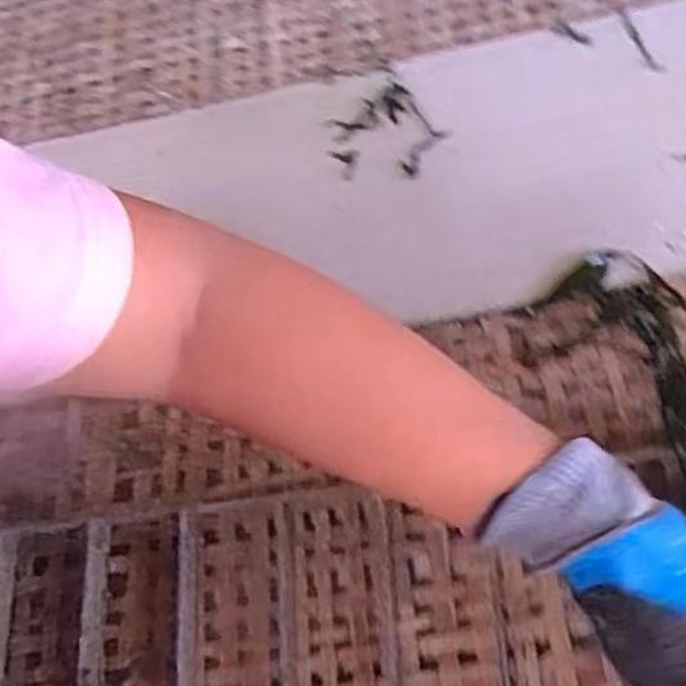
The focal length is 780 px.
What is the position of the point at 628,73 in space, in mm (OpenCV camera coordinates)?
(215, -204, 558)

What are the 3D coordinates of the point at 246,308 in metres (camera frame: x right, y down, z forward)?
(-0.038, -0.014, 0.315)

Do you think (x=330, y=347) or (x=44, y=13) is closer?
(x=330, y=347)

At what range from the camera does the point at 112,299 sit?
0.277 m

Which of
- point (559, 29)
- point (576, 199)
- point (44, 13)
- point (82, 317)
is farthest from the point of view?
point (44, 13)

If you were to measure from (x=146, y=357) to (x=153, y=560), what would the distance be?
0.236 meters

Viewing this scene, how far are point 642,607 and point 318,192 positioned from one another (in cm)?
39.5

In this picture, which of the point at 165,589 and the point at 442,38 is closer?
the point at 165,589

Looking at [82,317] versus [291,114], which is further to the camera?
[291,114]

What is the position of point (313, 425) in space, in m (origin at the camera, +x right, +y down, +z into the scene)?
(-0.011, 0.033, 0.324)

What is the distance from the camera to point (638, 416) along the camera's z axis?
1.513 feet

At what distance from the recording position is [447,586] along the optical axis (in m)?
0.455

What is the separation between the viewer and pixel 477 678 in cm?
42.5

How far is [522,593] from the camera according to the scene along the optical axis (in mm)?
441

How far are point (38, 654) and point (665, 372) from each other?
1.385 feet

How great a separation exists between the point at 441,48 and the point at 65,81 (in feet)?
1.159

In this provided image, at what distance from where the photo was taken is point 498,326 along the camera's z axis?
1.693ft

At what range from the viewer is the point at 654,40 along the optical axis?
0.569m

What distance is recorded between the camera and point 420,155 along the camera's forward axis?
57.6cm

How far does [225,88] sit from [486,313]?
12.67 inches

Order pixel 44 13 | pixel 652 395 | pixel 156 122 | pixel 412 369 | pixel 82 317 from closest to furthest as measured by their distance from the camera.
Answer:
pixel 82 317 → pixel 412 369 → pixel 652 395 → pixel 156 122 → pixel 44 13

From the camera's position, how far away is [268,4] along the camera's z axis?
0.675 metres

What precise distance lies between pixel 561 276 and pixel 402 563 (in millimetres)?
214
